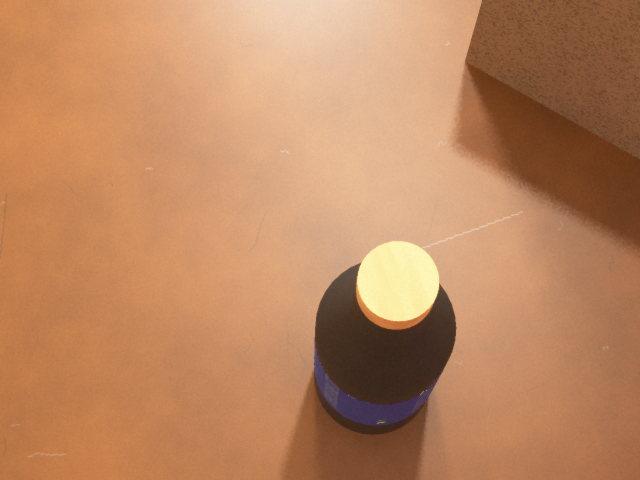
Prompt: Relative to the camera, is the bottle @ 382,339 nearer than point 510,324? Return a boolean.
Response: True

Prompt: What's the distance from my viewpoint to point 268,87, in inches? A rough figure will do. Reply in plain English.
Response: I'd estimate 33 inches.

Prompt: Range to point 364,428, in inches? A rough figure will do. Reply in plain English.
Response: That's 30 inches.

